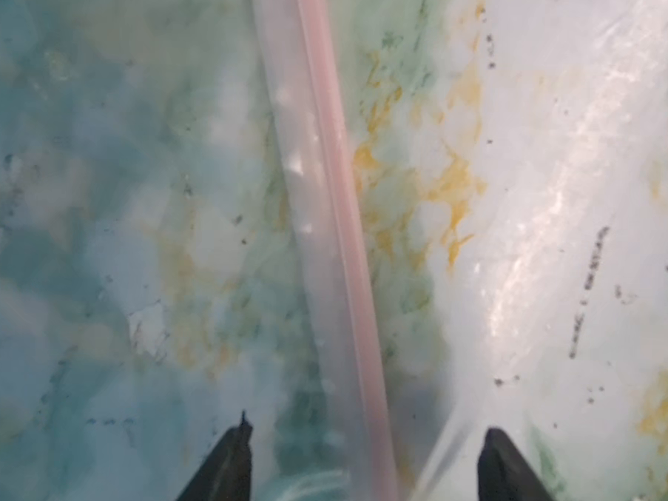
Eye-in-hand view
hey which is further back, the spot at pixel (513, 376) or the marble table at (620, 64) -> The spot at pixel (513, 376).
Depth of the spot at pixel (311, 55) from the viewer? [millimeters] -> 94 mm.
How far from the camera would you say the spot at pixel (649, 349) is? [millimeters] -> 110 mm.
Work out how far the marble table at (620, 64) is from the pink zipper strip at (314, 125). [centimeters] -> 6.1 cm.
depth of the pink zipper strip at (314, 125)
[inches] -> 3.9 in.
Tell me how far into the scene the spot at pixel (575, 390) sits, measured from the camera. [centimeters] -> 11.4 cm.
